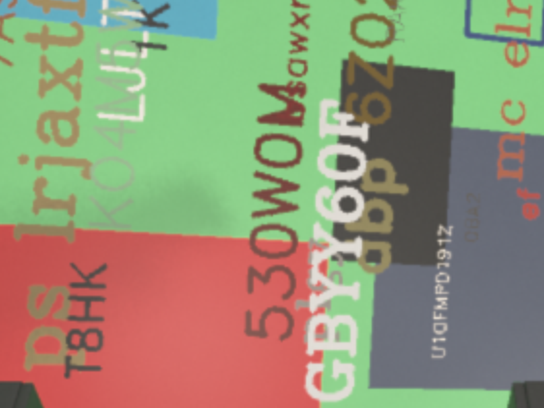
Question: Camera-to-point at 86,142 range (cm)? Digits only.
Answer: 18.3

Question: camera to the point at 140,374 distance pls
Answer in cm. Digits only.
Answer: 18.2

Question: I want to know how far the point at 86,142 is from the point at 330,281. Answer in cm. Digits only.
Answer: 5.8

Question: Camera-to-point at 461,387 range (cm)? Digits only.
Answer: 19.3

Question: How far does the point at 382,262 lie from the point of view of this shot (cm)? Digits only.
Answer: 19.2

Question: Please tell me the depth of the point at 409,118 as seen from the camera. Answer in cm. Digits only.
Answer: 19.4

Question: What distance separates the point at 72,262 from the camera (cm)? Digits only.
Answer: 18.1

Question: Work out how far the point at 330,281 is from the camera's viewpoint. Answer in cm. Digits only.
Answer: 19.0

